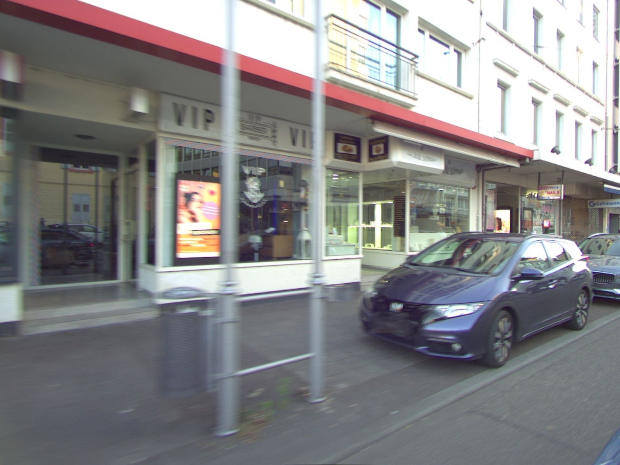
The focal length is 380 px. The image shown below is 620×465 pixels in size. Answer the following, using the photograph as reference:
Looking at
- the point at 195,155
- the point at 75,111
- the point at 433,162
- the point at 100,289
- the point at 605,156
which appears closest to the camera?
the point at 75,111

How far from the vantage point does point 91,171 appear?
1238 cm

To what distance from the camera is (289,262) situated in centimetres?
749

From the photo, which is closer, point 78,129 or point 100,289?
point 78,129

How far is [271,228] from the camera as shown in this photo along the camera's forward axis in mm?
8269

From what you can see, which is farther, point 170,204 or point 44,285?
point 44,285

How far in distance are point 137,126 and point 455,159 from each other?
320 inches

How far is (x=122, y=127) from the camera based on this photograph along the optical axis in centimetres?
596

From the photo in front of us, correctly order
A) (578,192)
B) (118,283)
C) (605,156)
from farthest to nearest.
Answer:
(605,156) > (578,192) > (118,283)

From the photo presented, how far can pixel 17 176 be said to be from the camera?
5781 mm

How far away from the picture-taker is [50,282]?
7.35 meters

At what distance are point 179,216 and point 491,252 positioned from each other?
5.46m

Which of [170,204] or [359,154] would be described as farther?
[359,154]

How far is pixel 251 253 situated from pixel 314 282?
268 centimetres

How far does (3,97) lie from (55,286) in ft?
11.5

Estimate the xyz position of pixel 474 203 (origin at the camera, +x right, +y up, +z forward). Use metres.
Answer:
(5.08, 0.86, 11.61)

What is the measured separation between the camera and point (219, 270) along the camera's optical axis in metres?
6.66

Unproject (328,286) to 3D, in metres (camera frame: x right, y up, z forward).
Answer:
(0.39, -1.10, 8.08)

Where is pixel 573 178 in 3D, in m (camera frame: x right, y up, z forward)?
(10.71, 2.10, 15.07)

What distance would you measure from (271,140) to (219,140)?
37.8 inches

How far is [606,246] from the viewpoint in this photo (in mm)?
9810

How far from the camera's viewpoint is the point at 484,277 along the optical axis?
4248mm

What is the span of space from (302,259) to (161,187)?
2.92 metres
